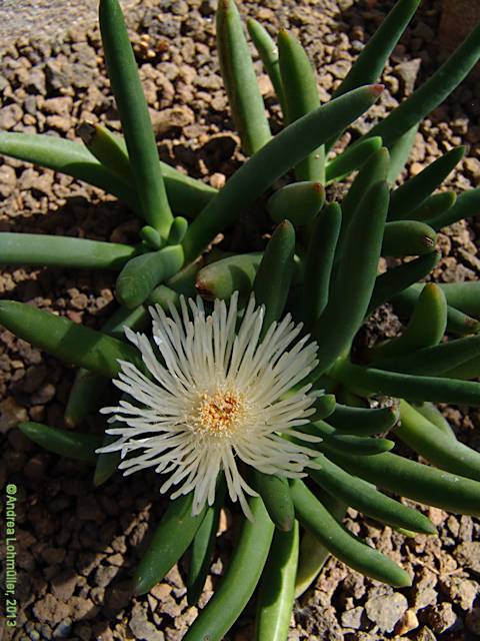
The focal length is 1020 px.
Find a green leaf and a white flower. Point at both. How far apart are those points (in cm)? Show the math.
Green leaf: at (273, 165), depth ≈ 19.9 cm
White flower: at (215, 401), depth ≈ 18.2 cm
Offset in the image plane ≈ 4.6 cm
Depth offset = 19.9 - 18.2 = 1.7 cm
Distance = √(offset in the image plane² + depth offset²) = √(4.6² + 1.7²) = 4.9 cm
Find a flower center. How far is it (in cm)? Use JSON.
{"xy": [219, 413], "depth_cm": 18.0}
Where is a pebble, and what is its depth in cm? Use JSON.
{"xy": [386, 610], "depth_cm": 21.0}
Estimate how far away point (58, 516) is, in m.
0.22
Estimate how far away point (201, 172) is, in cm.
24.5
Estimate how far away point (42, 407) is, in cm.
22.1
